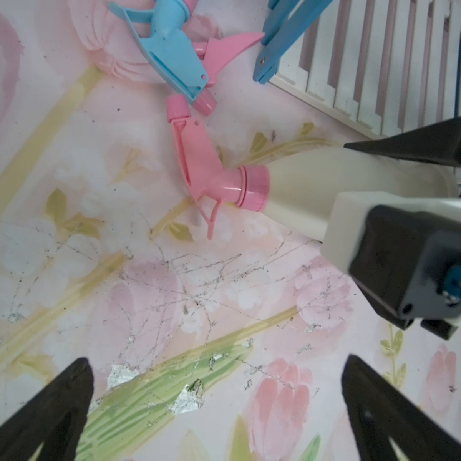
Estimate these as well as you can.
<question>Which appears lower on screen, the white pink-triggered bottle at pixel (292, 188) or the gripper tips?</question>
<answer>The gripper tips are lower in the frame.</answer>
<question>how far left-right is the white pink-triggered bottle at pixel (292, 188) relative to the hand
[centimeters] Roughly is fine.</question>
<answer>The lateral move that lines the hand up with the white pink-triggered bottle at pixel (292, 188) is 5 centimeters right.</answer>
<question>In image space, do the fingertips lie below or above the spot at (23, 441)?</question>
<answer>In the 2D image, the fingertips are above the spot at (23, 441).</answer>
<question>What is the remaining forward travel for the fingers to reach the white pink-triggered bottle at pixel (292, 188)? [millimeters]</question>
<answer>Ignoring sideways offset, the white pink-triggered bottle at pixel (292, 188) is ahead of the fingertips along the gripper's axis by 100 millimeters.</answer>
